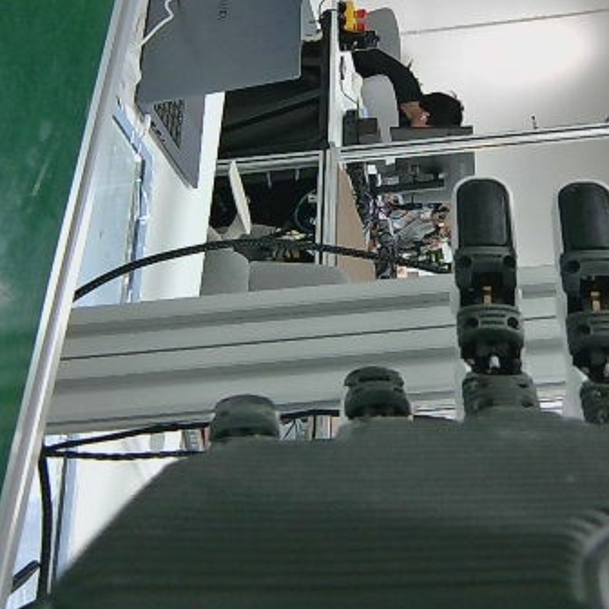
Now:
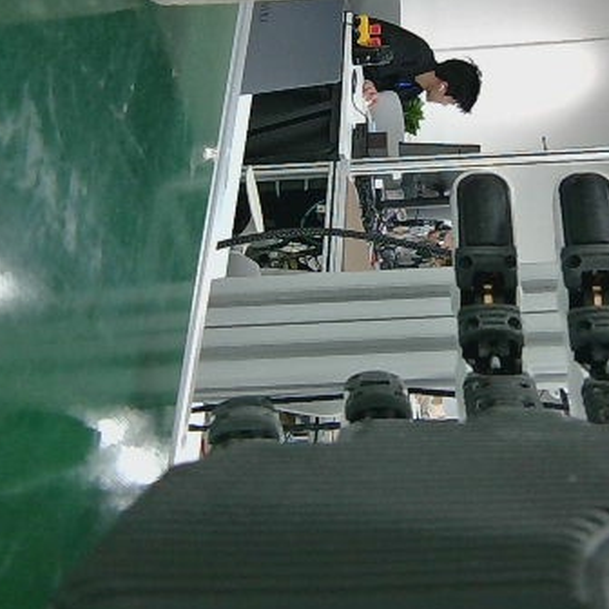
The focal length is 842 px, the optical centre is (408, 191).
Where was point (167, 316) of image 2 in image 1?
out of view
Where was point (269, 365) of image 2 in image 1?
[173, 394]
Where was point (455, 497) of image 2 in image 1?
on the gripper
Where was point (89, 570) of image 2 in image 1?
on the gripper
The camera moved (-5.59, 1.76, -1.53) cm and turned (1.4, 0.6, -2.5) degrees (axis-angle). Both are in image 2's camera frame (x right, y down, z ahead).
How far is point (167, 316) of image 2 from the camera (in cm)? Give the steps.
Same point in image 1: out of view, so can't triangulate
Depth ~ 27.3 cm
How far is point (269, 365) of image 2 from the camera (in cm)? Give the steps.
Same point in image 1: (173, 394)
Lens distortion: small
Without the rotation = (173, 394) rotated by (-1.4, -0.6, 2.5) degrees = (153, 406)
Parallax in x = 153 - 269 = -116 px
Pixels from centre = 153 - 408 = -255 px
Depth = (focal length * move right - pixels from centre * move ahead) / parallax = (842 * (-5.59) - (-255) * (-1.53)) / (-116) = (-4706.78 - 390.15) / (-116) = -5096.93 / (-116) = 43.9 cm
